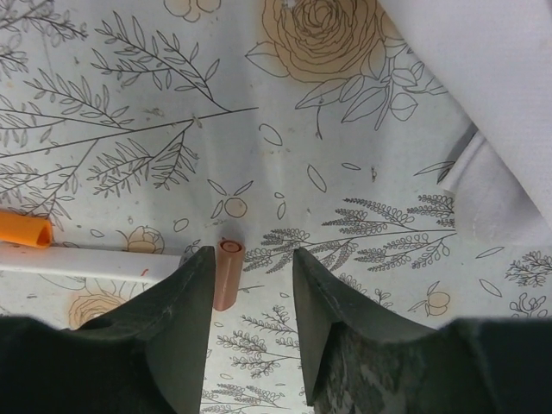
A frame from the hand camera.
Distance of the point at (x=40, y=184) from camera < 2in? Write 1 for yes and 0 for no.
0

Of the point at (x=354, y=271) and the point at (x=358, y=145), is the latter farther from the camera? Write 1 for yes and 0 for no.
0

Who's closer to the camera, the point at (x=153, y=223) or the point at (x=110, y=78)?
The point at (x=110, y=78) is in front.

